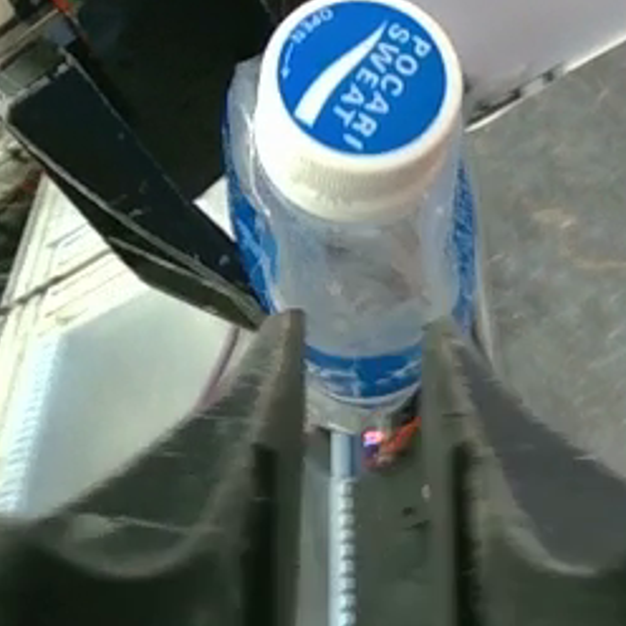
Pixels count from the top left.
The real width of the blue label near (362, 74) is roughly 2.5cm.
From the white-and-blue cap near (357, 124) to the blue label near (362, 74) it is 0.8cm.
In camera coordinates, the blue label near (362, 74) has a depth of 14.2cm.
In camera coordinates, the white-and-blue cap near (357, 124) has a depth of 14.0cm.
